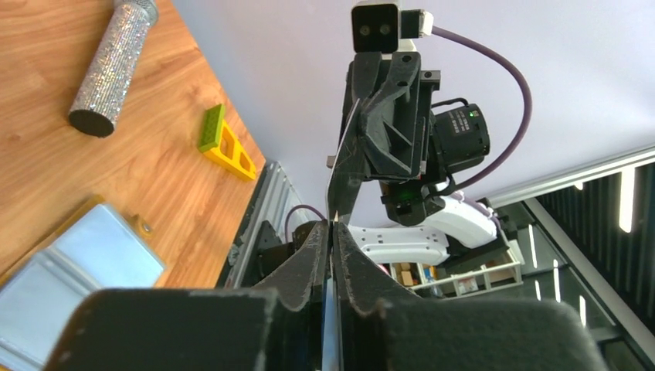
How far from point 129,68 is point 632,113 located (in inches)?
37.05

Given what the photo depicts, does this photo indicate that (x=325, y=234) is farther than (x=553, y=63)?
No

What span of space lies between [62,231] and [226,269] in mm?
242

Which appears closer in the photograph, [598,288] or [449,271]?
[449,271]

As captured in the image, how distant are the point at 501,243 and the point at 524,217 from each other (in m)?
4.700

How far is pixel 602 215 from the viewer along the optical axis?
3618 mm

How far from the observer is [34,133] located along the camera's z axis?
0.287m

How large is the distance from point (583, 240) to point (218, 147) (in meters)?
4.819

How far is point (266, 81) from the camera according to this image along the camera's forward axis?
695mm

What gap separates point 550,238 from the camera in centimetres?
427.3

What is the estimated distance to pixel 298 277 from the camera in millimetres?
84

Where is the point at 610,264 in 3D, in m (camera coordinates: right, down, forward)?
(3.104, 0.850, 3.697)

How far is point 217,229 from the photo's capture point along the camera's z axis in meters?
0.495

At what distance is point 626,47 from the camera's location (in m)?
0.635

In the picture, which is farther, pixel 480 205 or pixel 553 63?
pixel 553 63

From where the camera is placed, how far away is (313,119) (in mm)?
748

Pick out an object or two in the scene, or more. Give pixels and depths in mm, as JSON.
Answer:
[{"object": "glittery silver cylinder", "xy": [114, 68], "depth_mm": 350}]

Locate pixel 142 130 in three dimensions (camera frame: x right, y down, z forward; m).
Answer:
(-0.238, -0.073, 0.413)
